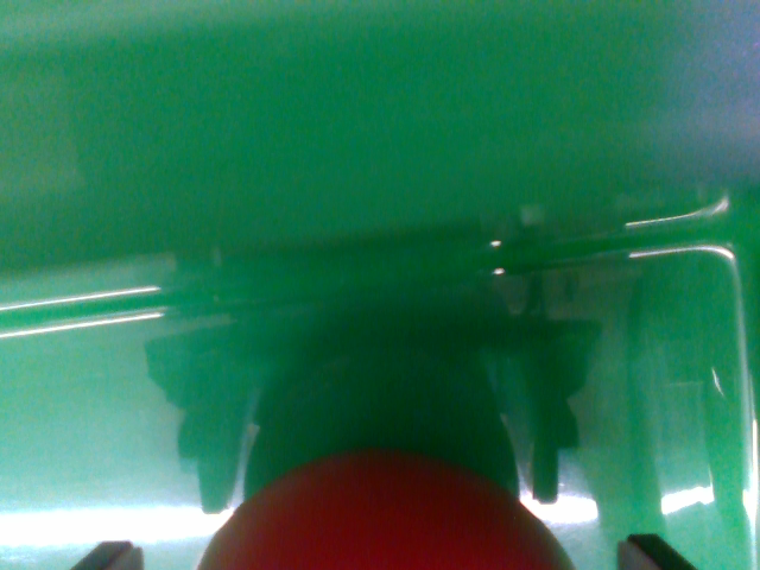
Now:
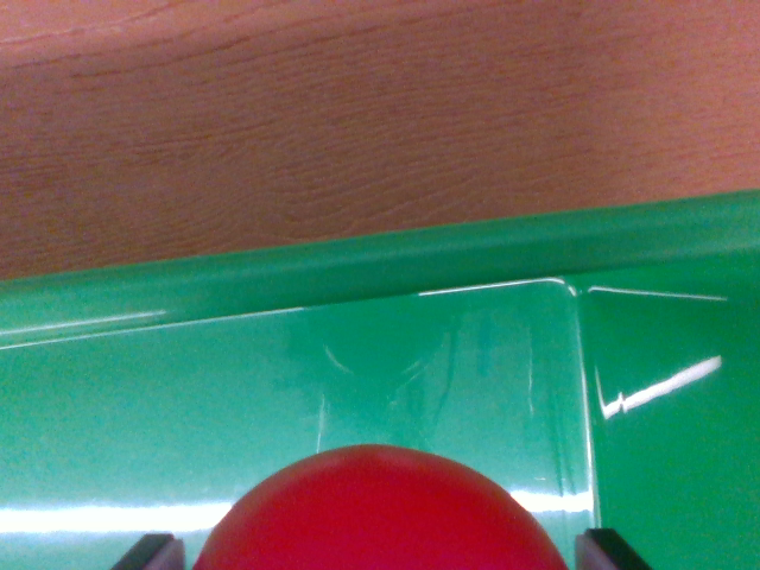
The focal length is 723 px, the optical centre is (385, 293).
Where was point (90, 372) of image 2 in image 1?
out of view
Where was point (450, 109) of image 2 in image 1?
out of view
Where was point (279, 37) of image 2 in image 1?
out of view
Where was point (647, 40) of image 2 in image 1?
out of view
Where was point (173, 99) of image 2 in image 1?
out of view
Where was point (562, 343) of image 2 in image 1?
[715, 363]
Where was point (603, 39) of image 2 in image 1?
out of view
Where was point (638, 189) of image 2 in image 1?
out of view
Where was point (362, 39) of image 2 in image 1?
out of view
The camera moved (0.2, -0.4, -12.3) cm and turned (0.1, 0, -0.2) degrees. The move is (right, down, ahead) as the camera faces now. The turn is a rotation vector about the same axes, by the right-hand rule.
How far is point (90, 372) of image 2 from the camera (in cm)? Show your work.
In image 1: out of view, so can't triangulate
Estimated depth ~ 28.2 cm
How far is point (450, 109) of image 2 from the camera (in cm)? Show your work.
In image 1: out of view, so can't triangulate
Estimated depth ~ 27.0 cm
